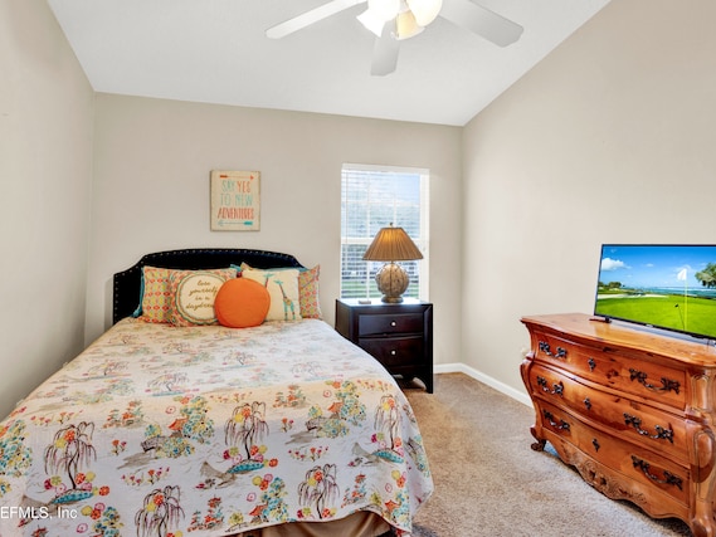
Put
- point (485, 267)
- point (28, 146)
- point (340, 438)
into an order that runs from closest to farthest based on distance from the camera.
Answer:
point (340, 438) < point (28, 146) < point (485, 267)

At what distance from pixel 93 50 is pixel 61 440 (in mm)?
2567

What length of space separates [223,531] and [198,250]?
2.33 m

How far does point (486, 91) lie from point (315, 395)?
9.84 ft

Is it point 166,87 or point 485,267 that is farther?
point 485,267

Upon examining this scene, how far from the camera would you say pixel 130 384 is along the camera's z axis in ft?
4.70

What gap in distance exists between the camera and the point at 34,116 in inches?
76.6

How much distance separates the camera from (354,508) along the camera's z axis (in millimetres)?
1430

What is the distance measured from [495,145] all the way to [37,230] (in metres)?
3.32

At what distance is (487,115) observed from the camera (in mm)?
3592

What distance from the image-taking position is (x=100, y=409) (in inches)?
48.1

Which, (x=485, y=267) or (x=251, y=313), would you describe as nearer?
(x=251, y=313)

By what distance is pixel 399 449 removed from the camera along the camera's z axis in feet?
4.87

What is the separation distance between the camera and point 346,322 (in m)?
3.23

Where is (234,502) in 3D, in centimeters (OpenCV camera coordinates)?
(-41, 77, 130)

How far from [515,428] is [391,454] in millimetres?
1532

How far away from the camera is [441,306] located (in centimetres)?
392

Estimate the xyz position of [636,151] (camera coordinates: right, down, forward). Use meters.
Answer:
(1.58, -0.67, 2.35)

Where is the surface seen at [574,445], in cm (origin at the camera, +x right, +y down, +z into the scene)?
(111, 91, 211)

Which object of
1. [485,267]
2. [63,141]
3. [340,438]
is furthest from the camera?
[485,267]

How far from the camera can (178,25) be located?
2.42 meters

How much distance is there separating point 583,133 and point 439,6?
157 cm

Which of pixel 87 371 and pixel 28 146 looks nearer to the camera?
pixel 87 371
